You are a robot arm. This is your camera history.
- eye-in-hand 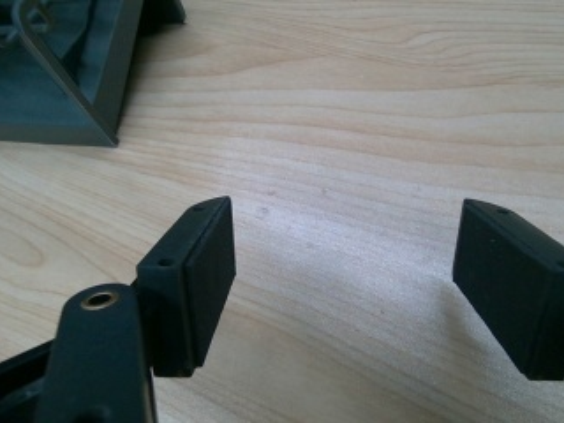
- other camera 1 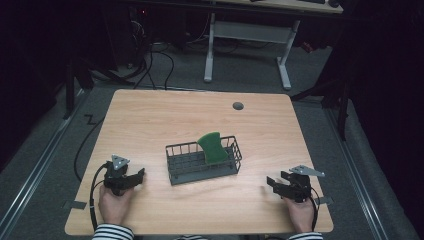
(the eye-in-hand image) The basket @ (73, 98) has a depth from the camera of 0.164 metres.
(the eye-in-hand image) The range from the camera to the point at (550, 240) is 0.073 metres.
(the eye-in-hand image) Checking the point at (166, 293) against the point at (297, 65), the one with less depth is the point at (166, 293).
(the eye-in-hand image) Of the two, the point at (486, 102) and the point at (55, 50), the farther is the point at (55, 50).
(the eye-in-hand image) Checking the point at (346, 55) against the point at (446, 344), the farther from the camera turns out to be the point at (346, 55).
